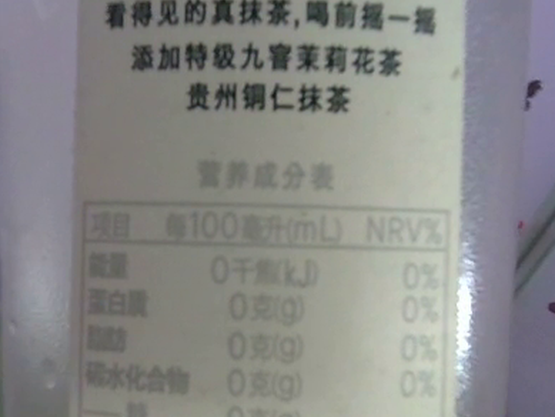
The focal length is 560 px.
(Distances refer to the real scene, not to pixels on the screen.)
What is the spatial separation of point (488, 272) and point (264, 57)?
0.030 meters

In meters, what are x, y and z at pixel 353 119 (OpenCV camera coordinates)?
(0.007, -0.008, 0.053)

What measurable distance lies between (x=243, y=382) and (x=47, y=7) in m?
0.041

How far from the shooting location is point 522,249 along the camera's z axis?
75.2 centimetres

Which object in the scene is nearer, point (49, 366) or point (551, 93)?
point (49, 366)

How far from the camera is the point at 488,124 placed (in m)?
0.057

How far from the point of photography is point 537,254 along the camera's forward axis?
0.741m

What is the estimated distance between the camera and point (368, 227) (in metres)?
0.052

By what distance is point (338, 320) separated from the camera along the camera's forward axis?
0.168 feet

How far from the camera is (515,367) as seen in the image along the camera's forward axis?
30.81 inches

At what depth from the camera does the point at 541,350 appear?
0.753 metres

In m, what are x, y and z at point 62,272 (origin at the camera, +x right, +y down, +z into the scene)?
(-0.021, 0.006, 0.053)

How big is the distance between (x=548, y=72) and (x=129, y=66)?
60.0cm

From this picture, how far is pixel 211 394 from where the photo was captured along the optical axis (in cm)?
5.0

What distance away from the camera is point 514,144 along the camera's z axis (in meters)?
0.059

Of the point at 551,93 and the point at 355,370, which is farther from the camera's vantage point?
the point at 551,93

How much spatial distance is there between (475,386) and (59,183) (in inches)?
1.80

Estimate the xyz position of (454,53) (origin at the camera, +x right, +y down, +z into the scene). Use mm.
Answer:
(17, -15, 56)

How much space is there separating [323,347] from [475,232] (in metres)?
0.019
